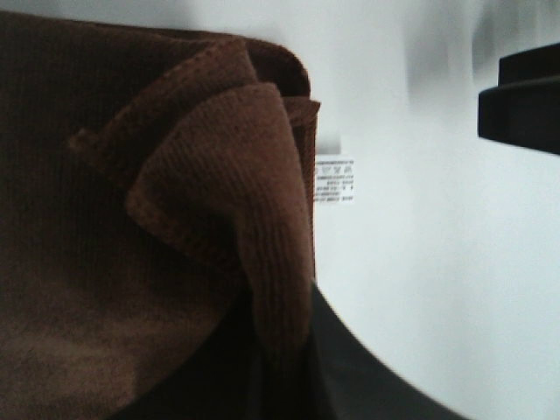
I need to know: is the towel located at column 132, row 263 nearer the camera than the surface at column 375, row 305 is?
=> yep
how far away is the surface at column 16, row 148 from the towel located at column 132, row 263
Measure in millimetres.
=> Estimated: 57 millimetres.
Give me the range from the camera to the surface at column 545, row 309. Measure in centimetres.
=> It's 35.6 centimetres away.
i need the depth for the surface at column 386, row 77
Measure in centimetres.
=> Its depth is about 23.5 centimetres.
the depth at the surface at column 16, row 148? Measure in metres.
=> Around 0.147 metres.
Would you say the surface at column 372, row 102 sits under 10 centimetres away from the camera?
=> nope
